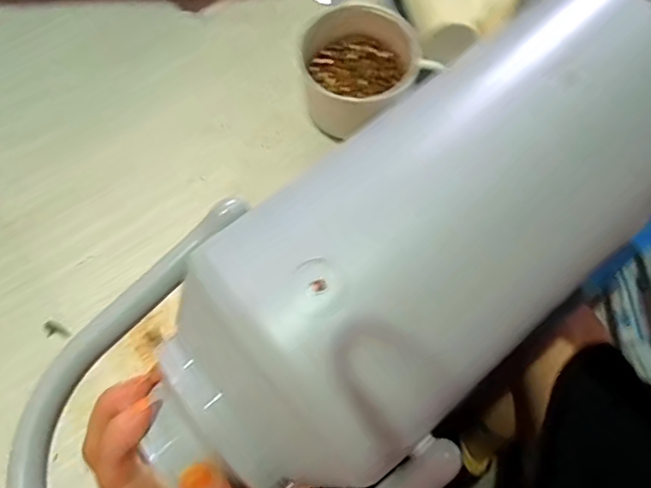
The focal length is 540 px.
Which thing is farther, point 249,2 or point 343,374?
point 249,2

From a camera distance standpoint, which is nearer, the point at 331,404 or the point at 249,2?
the point at 331,404

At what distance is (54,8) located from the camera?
0.603 metres

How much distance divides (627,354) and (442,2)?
464mm

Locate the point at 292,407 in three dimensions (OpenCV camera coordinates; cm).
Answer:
(-1.4, 6.8, 23.1)

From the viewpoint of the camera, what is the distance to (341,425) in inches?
9.40

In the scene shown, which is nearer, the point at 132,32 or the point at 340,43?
the point at 340,43

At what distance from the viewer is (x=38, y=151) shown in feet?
1.834

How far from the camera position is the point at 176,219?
526 mm

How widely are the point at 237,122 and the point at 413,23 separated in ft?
0.655

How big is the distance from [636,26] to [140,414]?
0.330 meters

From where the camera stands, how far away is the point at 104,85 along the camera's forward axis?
58.9 cm

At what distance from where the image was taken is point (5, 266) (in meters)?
0.526

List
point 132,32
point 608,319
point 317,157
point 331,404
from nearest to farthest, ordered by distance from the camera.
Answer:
point 331,404 < point 317,157 < point 132,32 < point 608,319

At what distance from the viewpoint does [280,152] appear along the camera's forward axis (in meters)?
0.537

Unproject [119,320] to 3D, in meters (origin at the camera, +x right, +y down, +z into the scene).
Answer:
(-0.122, 0.045, 0.328)

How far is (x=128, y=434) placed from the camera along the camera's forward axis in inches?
10.20

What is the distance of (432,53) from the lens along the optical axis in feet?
1.556

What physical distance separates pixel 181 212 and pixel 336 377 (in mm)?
339

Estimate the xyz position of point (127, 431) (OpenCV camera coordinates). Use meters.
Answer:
(-0.092, 0.086, 0.259)

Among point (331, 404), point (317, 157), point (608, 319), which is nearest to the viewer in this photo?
point (331, 404)

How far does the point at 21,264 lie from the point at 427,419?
0.430 m

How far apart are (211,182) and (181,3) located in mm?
228
